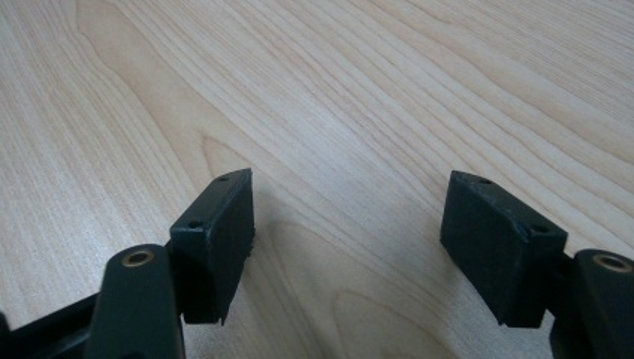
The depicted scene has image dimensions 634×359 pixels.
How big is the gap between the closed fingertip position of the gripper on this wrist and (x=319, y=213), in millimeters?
8

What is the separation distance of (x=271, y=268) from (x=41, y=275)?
0.073 metres

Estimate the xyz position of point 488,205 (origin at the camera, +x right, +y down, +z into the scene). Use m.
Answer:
(0.039, 0.006, 0.074)

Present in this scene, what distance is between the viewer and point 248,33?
15.9 cm

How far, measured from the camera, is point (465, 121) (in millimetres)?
131

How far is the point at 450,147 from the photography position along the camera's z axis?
125mm

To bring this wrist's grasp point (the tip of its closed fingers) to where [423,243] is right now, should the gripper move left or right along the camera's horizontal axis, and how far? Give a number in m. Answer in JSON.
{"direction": "right", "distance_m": 0.027}

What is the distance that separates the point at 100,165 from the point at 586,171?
18.2 cm

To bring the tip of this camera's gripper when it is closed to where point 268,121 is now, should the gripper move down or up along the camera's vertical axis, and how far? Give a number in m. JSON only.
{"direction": "up", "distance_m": 0.032}

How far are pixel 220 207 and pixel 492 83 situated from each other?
0.131m

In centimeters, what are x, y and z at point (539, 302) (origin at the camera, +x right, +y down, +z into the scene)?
(4.6, 2.5, 6.6)

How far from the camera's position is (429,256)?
4.11 inches

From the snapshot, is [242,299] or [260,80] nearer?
[242,299]

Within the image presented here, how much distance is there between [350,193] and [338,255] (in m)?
0.023

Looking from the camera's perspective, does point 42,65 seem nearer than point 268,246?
No

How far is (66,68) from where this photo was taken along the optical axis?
5.79 inches

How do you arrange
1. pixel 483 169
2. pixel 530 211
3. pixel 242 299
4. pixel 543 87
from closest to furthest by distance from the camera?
1. pixel 530 211
2. pixel 242 299
3. pixel 483 169
4. pixel 543 87

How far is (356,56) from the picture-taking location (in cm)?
15.0

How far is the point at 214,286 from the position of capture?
0.065 metres

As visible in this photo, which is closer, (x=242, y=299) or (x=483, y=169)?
(x=242, y=299)

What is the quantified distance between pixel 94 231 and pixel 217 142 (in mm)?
51

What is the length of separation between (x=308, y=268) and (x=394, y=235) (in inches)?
1.19

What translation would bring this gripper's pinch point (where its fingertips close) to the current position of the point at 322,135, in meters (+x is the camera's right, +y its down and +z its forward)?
(-0.006, -0.026, 0.016)

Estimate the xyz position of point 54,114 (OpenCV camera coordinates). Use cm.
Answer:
(-10.8, -2.7, 13.4)

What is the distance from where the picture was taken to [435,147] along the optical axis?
12.5 centimetres

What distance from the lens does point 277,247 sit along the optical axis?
4.18 inches

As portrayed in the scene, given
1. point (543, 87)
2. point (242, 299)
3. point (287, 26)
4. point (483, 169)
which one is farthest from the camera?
point (287, 26)
